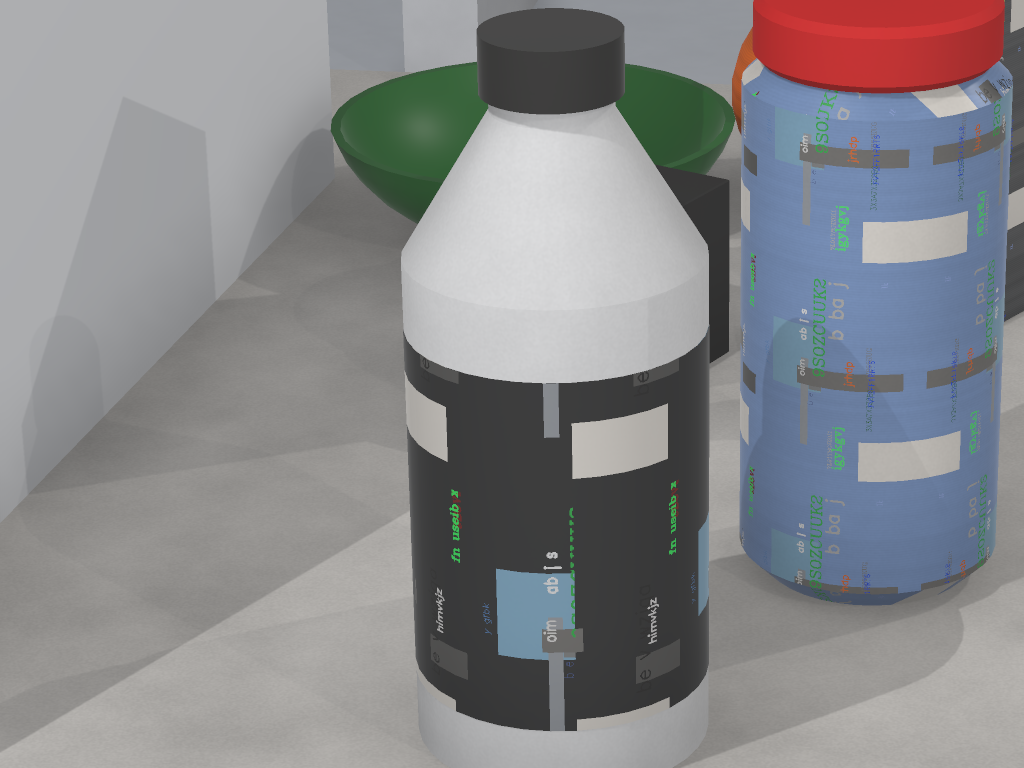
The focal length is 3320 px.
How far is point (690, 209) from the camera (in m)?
0.890
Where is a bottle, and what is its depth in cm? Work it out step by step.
Location: (558, 424)
Edge pixels: (405, 388), (708, 388)
Apparent size = 708 - 405 = 303 px
Physical size ~ 6.3 cm
Depth = focal length * physical size / apparent size = 3320 * 6.3 / 303 = 69.0 cm
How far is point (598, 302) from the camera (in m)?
0.662
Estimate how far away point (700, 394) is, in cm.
69.0
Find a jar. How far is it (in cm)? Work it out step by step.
Location: (873, 293)
Edge pixels: (741, 302), (1004, 303)
Apparent size = sqrt((1004 - 741)**2 + (303 - 302)**2) = 263 px
Physical size ~ 6.0 cm
Depth = focal length * physical size / apparent size = 3320 * 6.0 / 263 = 75.7 cm
